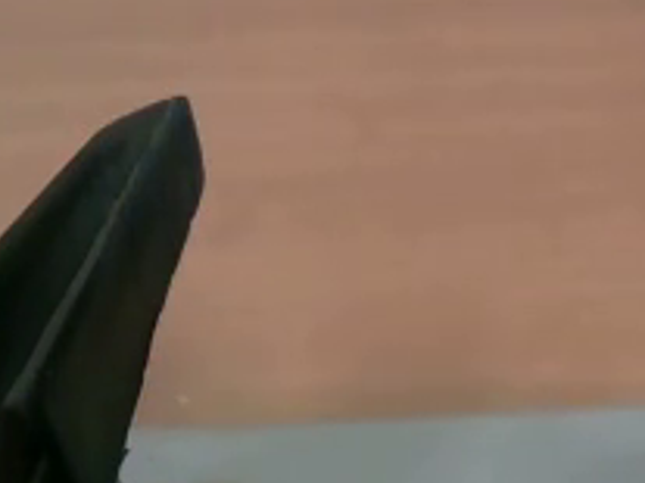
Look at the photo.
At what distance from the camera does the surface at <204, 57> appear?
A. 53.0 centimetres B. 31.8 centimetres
A
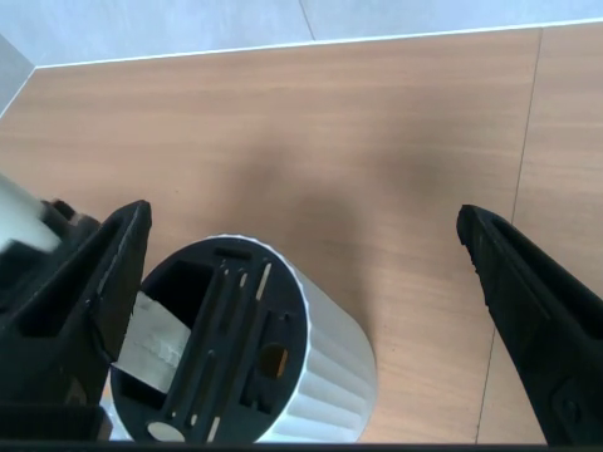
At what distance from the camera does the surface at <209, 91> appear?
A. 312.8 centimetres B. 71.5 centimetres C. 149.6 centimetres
B
